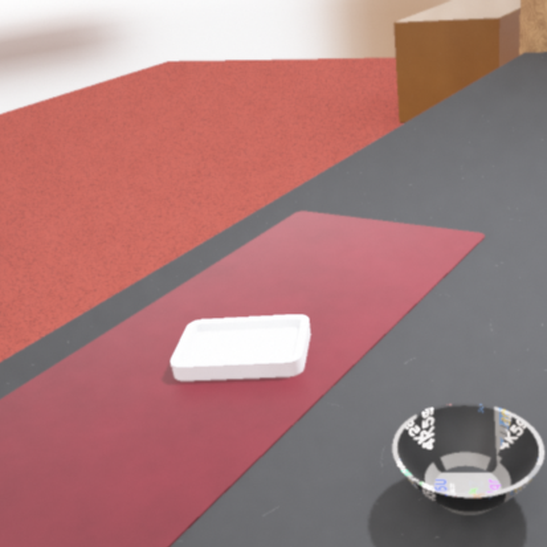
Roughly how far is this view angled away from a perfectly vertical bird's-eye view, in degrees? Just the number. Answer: 65
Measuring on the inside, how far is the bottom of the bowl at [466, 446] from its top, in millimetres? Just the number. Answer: 31
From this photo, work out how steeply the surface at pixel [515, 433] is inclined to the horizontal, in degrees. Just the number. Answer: 62
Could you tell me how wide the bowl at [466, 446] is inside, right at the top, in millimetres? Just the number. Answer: 80
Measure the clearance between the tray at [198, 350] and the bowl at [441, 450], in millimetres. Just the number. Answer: 142
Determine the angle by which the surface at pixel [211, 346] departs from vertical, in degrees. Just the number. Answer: 90
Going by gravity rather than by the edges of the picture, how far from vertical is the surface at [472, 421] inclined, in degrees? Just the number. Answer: 30
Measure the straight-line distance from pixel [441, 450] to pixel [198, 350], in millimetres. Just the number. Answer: 245
